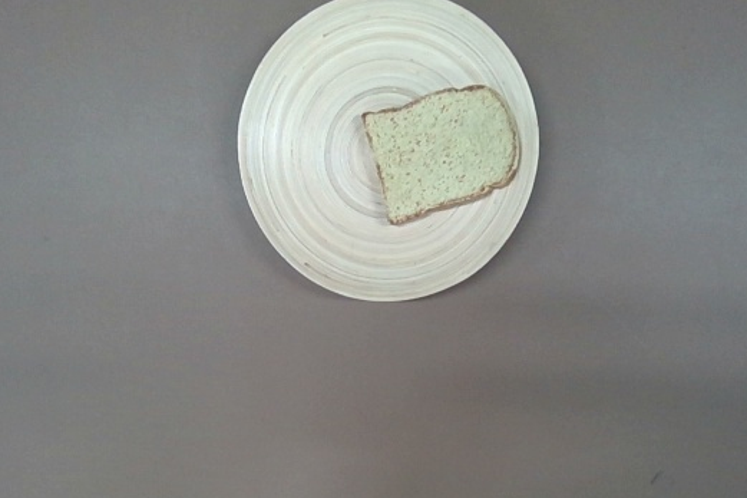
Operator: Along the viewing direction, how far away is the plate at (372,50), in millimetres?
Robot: roughly 564 millimetres
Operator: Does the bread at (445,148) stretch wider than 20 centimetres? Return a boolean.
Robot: false
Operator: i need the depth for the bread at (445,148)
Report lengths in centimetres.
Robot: roughly 56.1 centimetres
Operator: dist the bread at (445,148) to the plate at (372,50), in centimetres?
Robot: roughly 12.5 centimetres
